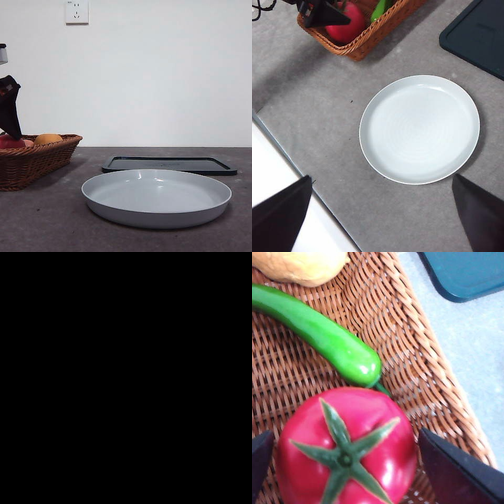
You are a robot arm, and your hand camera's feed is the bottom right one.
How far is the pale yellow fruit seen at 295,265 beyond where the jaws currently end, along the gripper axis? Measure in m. Looks like 0.086 m.
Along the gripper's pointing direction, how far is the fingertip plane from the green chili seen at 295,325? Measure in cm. Something like 7.4 cm.
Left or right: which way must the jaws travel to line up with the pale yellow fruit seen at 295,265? Left, judging by the image.
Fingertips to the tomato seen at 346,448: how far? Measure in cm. About 0.8 cm.
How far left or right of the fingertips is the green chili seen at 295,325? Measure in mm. Just about 39 mm to the left.
